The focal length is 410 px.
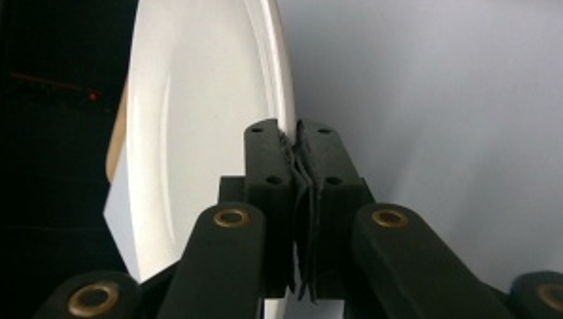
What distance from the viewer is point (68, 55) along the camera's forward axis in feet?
5.00

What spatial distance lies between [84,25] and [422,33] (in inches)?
63.61

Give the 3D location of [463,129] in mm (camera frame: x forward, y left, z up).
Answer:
(130, -56, 9)

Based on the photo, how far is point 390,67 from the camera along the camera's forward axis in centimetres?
15.5

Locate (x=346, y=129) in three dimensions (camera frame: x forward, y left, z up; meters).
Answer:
(0.167, -0.026, 0.012)

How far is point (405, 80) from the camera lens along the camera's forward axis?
0.15 metres

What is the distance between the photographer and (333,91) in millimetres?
176

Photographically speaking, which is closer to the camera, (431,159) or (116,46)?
(431,159)

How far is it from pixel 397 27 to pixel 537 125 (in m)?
0.06

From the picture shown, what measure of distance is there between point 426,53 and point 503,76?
0.03 meters

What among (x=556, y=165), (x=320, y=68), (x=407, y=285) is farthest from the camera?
(x=320, y=68)

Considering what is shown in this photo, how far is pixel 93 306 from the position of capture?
2.28 inches

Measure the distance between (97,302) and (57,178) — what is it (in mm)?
1747

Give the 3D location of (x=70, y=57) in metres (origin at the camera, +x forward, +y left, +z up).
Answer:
(1.530, 0.803, 0.389)

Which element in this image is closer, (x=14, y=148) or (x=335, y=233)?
(x=335, y=233)

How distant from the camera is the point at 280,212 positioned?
0.09m

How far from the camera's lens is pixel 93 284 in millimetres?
62

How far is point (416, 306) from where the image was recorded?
57mm

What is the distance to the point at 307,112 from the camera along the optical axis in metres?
0.19

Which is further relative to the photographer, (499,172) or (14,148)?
(14,148)

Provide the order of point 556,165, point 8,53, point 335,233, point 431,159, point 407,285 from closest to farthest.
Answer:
point 407,285, point 335,233, point 556,165, point 431,159, point 8,53

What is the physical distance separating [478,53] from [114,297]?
0.402 ft

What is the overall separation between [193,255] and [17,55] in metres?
1.73
